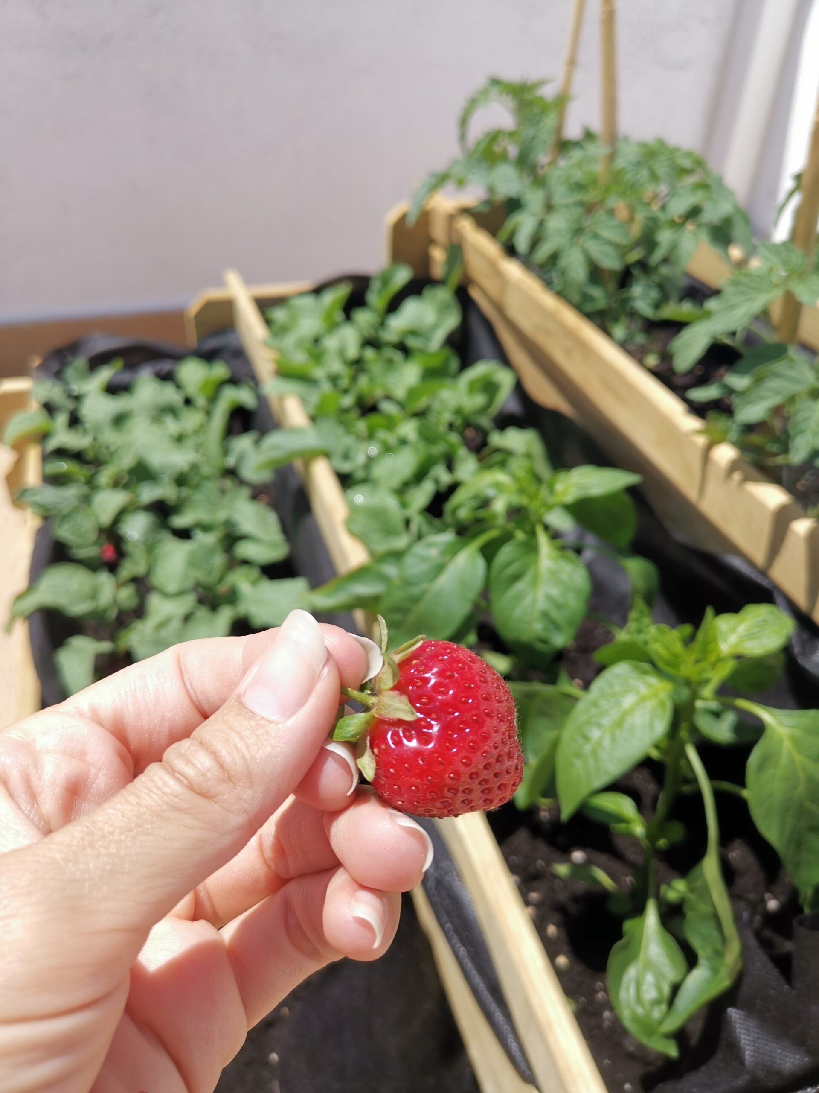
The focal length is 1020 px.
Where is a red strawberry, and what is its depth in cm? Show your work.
Location: (439, 732)
Edge pixels: (396, 656), (483, 809)
Apparent span = sqrt((483 - 396)^2 + (809 - 656)^2) = 176 px
Actual span: about 3.3 cm
Depth = focal length * actual span / apparent span = 1020 * 3.3 / 176 = 19.1 cm
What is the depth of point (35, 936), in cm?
16.2
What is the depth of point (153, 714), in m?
0.228
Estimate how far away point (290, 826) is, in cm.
24.0
